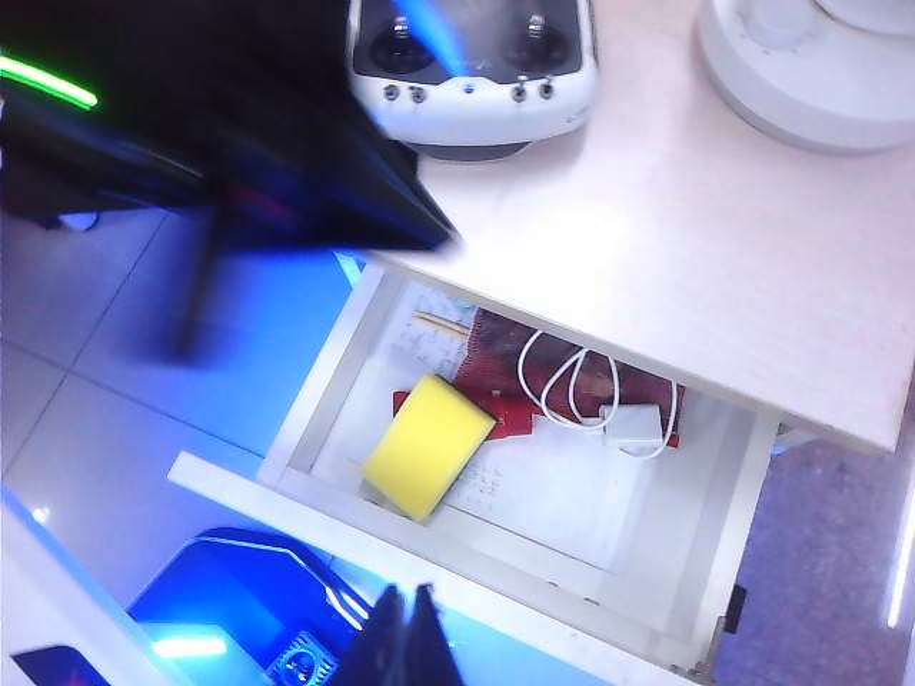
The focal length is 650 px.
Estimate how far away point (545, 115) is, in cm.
42.8
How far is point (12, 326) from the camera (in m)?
1.25
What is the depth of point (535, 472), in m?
0.56
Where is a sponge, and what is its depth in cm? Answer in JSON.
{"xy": [426, 446], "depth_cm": 53.0}
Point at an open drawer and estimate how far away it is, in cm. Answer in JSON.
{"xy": [722, 493], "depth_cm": 51.9}
